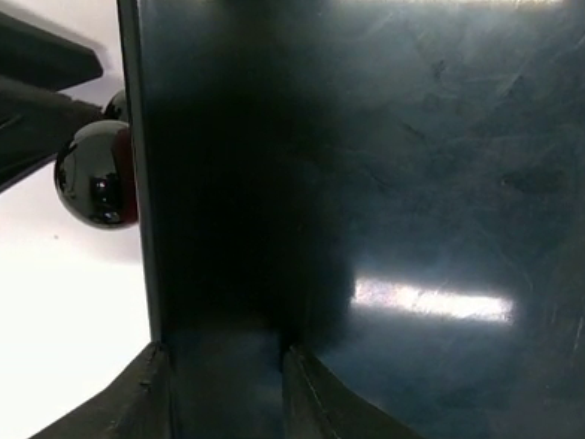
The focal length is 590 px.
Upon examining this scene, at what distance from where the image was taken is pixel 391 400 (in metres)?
0.16

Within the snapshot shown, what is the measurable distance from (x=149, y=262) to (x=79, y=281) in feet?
0.73

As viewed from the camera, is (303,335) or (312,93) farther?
(303,335)

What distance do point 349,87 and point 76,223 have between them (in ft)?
0.79

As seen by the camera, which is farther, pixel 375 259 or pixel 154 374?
pixel 375 259

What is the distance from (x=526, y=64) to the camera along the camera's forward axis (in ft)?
0.42

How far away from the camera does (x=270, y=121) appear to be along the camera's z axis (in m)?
0.13

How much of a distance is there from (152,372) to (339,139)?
63mm

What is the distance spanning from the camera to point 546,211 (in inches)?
5.48

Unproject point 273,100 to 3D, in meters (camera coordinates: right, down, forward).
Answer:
(-0.004, -0.025, 0.128)

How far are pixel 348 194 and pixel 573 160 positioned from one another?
0.161 ft

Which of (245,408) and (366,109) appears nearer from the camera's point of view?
(366,109)

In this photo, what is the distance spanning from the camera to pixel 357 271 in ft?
0.47

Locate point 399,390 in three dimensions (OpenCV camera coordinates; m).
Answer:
(0.028, 0.045, 0.155)

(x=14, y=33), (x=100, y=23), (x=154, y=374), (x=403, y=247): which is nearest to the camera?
(x=154, y=374)

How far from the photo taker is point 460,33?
12.4cm

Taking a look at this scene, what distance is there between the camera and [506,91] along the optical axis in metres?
0.13

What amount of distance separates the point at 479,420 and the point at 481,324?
0.03 metres

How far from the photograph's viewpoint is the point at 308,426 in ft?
0.33

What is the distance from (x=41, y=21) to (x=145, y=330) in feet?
0.60

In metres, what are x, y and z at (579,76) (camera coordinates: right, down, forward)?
(0.059, -0.029, 0.129)

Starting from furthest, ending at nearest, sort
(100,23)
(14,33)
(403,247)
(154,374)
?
(100,23)
(14,33)
(403,247)
(154,374)

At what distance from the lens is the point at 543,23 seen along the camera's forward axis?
0.408ft
